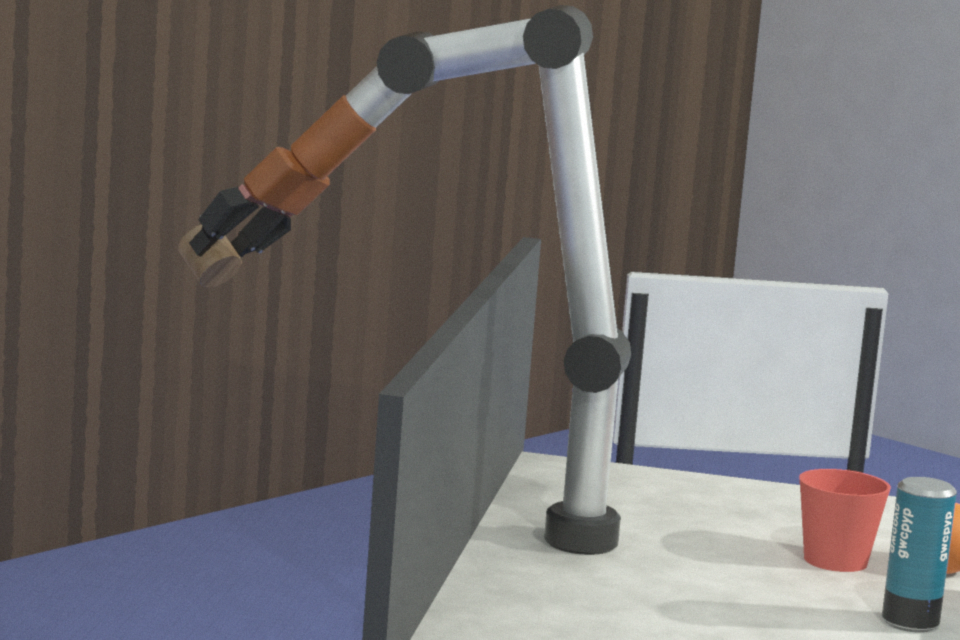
camera depth of the cup at pixel column 840, row 517 = 7.1 ft
the can at pixel column 918, row 554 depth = 6.6 ft
measured depth of the surface at column 269, row 515 = 16.3 ft
the surface at column 888, row 522 observed depth = 7.8 ft
the cylinder at pixel column 211, row 261 observed depth = 7.3 ft
